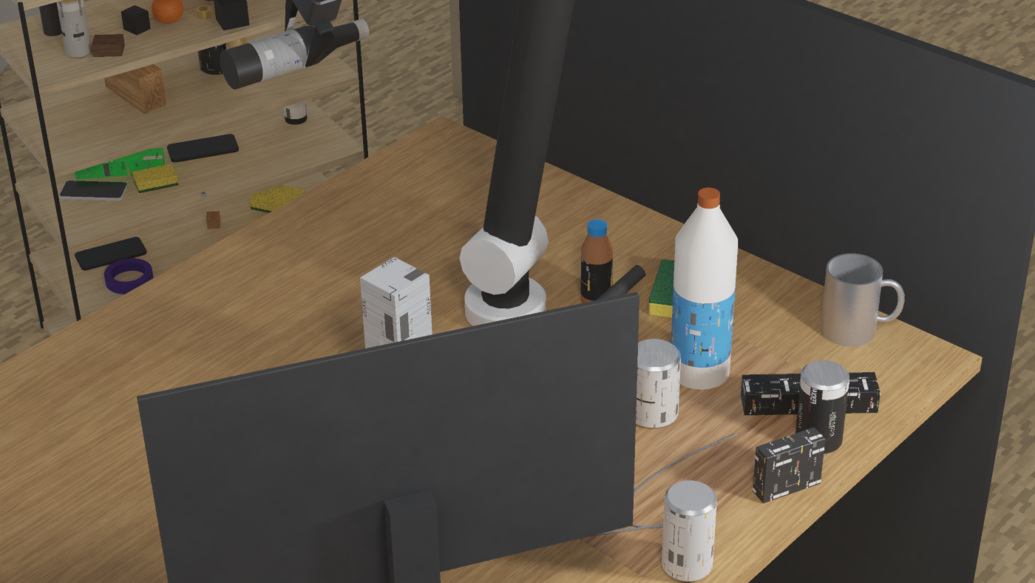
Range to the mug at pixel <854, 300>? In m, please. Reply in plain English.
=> About 2.78m.
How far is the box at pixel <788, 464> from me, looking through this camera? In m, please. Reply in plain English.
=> About 2.53m from the camera.
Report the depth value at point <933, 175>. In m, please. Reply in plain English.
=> 2.80m or so.
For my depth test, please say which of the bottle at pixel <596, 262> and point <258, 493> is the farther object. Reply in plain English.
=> The bottle at pixel <596, 262>, by depth.
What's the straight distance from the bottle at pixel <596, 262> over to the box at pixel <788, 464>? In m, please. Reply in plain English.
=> 0.50m
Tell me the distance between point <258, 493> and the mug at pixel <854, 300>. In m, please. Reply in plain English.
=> 1.07m or so.
